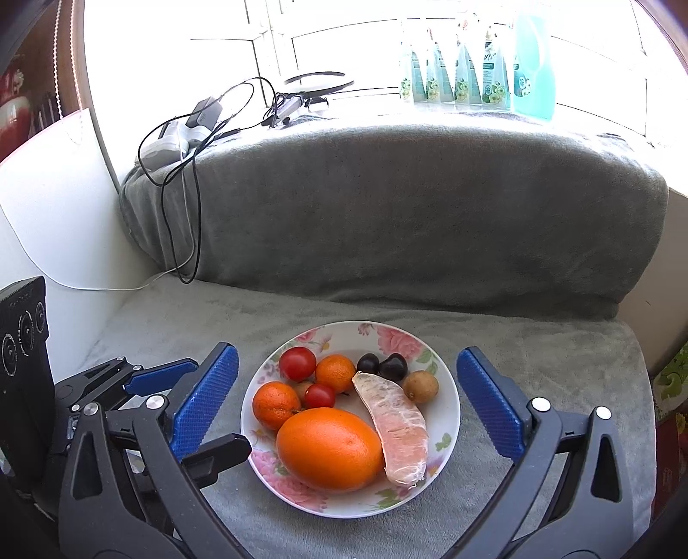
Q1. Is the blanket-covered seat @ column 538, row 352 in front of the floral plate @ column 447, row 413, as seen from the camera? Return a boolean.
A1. False

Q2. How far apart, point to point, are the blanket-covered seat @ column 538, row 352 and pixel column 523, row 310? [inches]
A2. 2.4 in.

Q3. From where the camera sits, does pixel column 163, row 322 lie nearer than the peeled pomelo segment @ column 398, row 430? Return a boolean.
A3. False

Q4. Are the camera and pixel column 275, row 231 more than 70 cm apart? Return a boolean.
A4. False

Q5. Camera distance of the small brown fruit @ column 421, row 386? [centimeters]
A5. 18.0 cm.

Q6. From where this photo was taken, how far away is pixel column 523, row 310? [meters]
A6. 0.259 m.

